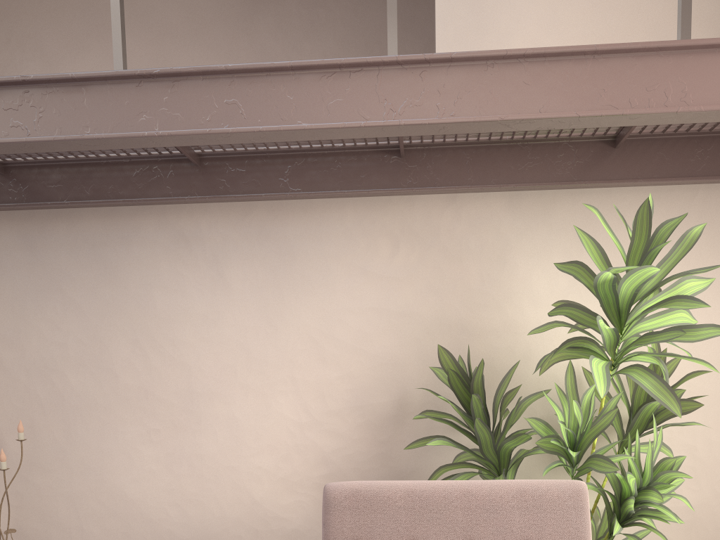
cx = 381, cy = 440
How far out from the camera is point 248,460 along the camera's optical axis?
2.83 metres

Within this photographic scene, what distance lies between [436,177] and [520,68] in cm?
74

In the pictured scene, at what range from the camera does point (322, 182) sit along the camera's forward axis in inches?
106

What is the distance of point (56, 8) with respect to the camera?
4.49 m

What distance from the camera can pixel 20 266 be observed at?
2.82 metres

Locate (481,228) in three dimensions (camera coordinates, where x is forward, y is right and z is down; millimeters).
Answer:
(2674, 418, -887)

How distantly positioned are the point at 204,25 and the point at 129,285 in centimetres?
275

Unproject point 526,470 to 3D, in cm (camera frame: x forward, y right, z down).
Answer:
(275, 62, 13)

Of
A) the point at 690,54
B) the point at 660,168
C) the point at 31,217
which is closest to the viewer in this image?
the point at 690,54

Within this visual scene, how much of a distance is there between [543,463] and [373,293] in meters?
1.03

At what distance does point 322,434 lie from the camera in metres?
2.80

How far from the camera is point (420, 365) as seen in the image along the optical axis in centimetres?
274

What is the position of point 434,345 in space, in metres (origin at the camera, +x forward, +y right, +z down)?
(2.73, 0.23, -0.41)

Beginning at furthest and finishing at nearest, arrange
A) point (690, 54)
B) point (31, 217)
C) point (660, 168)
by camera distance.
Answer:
point (31, 217) → point (660, 168) → point (690, 54)

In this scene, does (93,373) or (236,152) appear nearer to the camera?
(236,152)

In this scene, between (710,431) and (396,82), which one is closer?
(396,82)

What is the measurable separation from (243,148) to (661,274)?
1.74 meters

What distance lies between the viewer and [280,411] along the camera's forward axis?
9.19 ft

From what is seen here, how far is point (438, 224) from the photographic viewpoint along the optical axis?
2684 millimetres

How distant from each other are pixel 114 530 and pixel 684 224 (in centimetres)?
280

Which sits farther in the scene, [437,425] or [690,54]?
[437,425]

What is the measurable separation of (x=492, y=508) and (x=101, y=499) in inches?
75.1

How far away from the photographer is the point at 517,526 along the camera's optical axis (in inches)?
72.4
